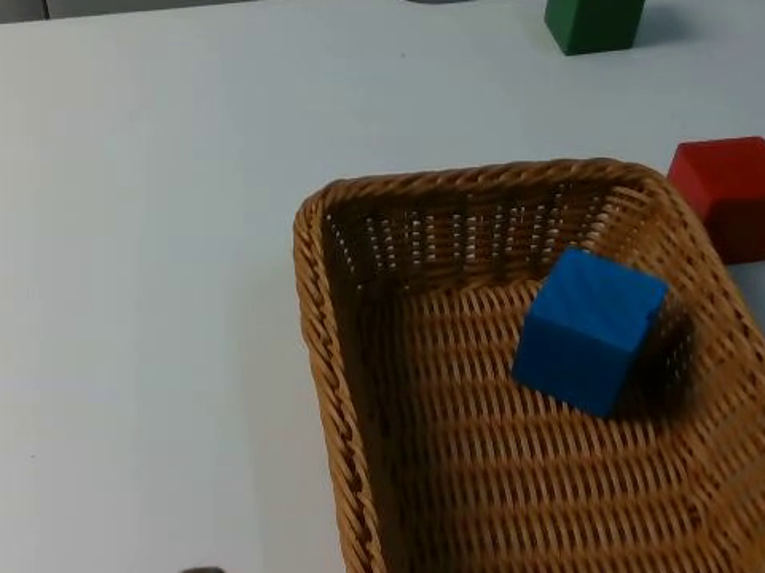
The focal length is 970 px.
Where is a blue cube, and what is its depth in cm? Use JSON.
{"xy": [588, 331], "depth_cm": 43.9}
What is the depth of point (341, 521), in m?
0.380
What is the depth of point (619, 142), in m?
0.629
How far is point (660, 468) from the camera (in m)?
0.456
